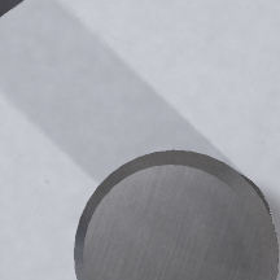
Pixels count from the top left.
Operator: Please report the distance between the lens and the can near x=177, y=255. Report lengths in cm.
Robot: 13.0 centimetres
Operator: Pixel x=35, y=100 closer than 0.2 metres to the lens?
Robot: No
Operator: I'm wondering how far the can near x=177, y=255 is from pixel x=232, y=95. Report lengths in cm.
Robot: 14.9 centimetres
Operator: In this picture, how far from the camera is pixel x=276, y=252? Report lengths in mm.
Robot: 127 millimetres
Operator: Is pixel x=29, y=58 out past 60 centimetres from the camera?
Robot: No
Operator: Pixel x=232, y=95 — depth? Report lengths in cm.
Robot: 26.4 centimetres
